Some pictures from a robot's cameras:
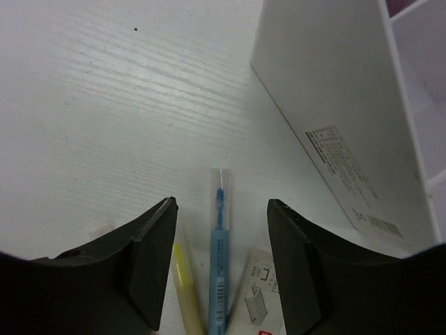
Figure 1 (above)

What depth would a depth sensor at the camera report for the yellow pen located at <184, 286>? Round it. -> 0.17 m
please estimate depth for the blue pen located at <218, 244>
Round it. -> 0.17 m
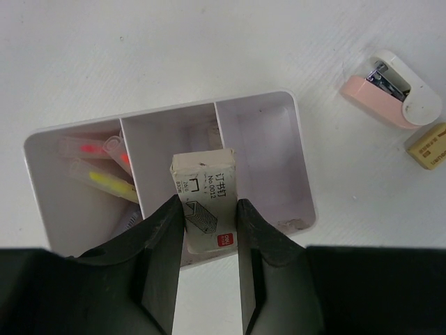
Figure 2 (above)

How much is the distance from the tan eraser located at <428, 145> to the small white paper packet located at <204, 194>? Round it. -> 0.19 m
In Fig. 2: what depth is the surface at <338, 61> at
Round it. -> 0.23 m
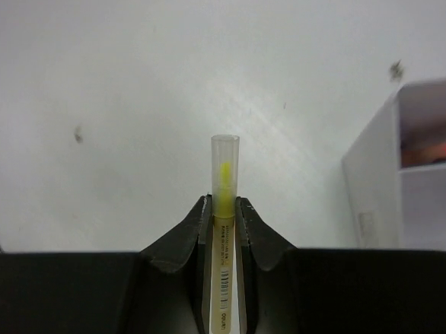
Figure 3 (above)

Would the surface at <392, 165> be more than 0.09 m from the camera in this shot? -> yes
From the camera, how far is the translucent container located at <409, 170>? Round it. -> 0.18 m
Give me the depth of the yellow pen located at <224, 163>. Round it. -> 0.14 m
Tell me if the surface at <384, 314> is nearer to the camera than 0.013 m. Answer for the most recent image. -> no
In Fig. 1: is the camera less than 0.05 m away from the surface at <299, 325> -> no
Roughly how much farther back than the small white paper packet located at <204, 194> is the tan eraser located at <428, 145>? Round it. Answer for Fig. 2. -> 0.08 m
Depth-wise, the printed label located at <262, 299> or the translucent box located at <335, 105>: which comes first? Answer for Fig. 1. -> the translucent box
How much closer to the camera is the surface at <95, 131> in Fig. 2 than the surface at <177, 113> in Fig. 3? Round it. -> 0.17 m
